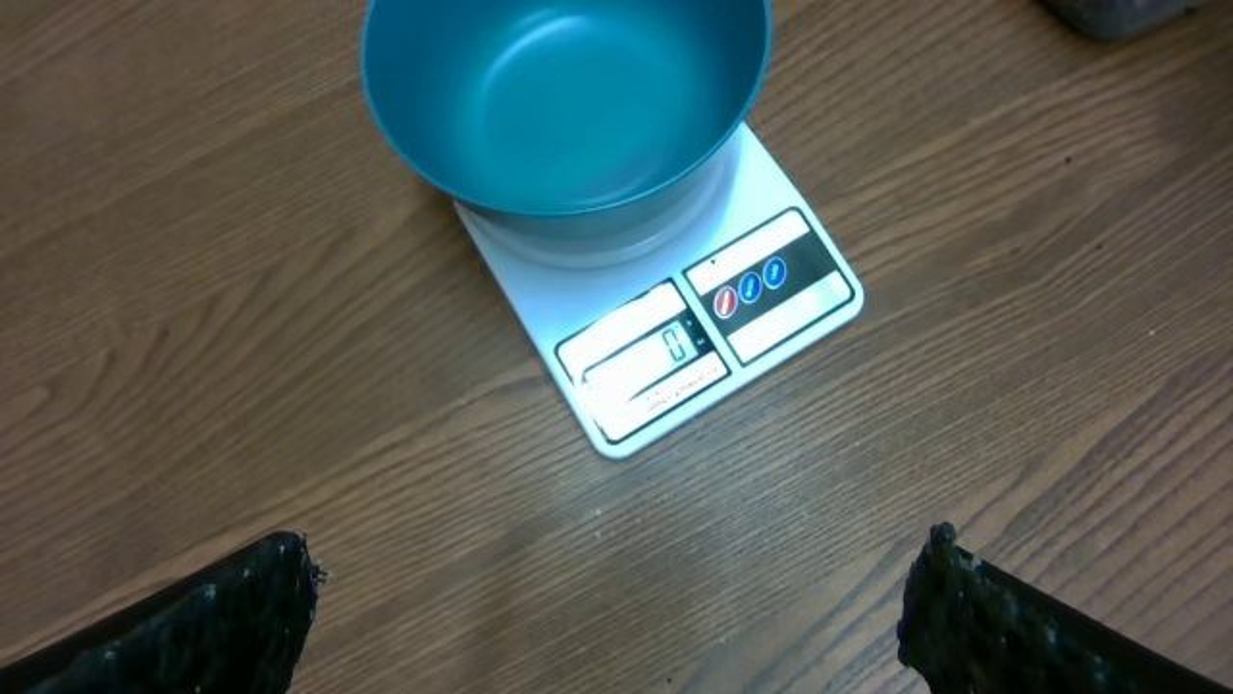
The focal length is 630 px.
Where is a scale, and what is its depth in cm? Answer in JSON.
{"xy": [665, 307], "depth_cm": 30.6}
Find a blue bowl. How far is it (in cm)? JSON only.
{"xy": [553, 105], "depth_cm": 31.4}
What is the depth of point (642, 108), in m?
0.31
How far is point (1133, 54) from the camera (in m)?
0.35
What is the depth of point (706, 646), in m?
0.28
